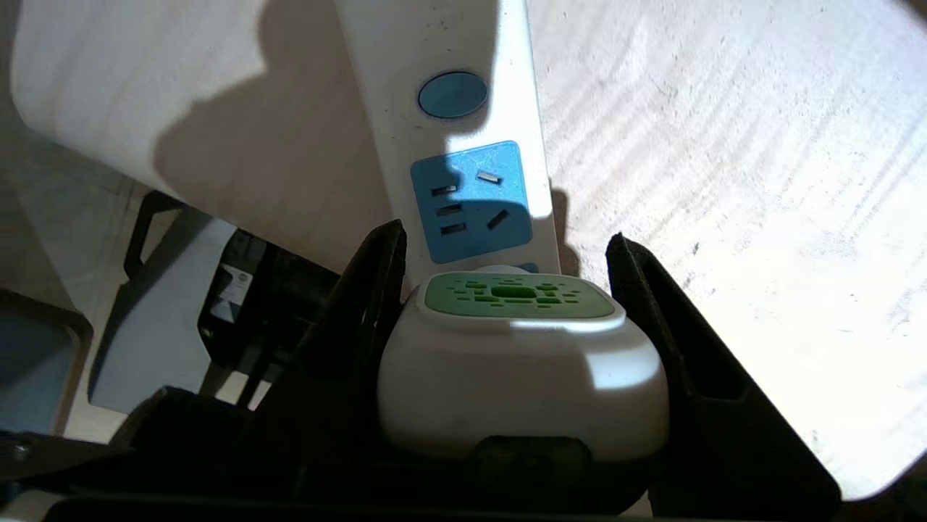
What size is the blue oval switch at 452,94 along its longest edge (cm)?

2.1 centimetres

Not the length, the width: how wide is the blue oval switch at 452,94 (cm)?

1.3 centimetres

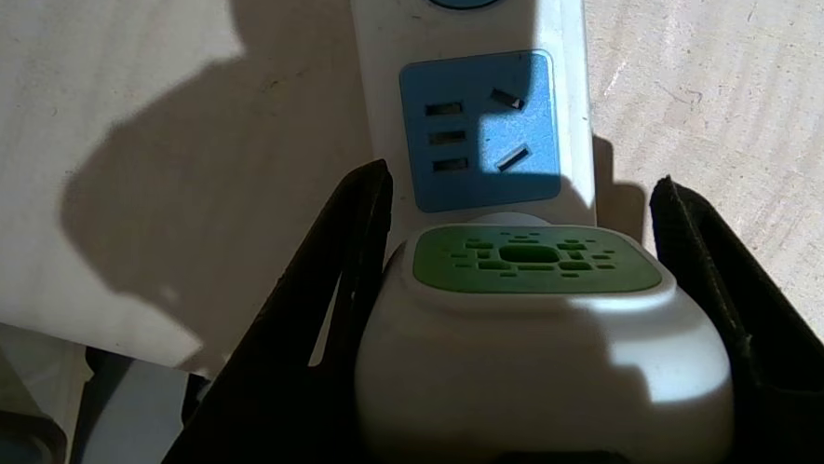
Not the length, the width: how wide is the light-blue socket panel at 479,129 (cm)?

3.1 centimetres

